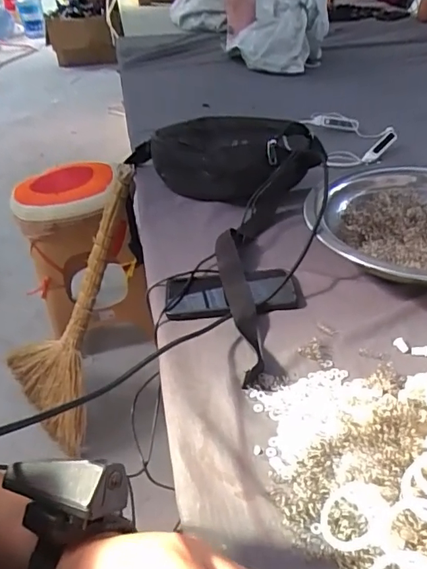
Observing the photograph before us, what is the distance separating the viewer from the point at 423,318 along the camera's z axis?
0.559 meters

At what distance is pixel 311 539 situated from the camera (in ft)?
1.170

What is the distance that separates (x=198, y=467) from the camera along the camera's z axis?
420 millimetres

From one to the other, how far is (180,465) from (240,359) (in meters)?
0.146

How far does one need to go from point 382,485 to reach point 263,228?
47.1cm

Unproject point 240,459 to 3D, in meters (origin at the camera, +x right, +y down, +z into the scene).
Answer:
(0.024, 0.160, 0.423)

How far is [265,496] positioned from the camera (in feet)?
1.277

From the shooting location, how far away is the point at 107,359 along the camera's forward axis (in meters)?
1.541

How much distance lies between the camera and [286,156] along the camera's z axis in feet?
2.531

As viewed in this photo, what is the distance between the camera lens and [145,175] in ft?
3.215

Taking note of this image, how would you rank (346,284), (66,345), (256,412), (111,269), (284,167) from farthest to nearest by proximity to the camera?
(111,269) > (66,345) > (284,167) > (346,284) > (256,412)

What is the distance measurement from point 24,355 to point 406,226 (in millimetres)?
1036

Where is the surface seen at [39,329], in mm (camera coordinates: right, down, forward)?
(-671, 178, 1878)

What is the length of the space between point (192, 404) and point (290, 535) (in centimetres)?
16.3

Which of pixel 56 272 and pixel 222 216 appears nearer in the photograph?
pixel 222 216

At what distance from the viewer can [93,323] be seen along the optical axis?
145.5 cm

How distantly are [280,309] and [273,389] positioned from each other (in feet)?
0.447

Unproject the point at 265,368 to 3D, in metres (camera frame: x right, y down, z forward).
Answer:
(0.057, 0.092, 0.513)

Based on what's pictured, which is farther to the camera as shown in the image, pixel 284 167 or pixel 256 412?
pixel 284 167

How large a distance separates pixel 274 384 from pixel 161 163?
19.93 inches

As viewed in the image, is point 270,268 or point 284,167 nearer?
point 270,268

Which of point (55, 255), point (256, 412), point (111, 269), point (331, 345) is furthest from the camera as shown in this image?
point (111, 269)

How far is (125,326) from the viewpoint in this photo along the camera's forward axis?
5.018 ft
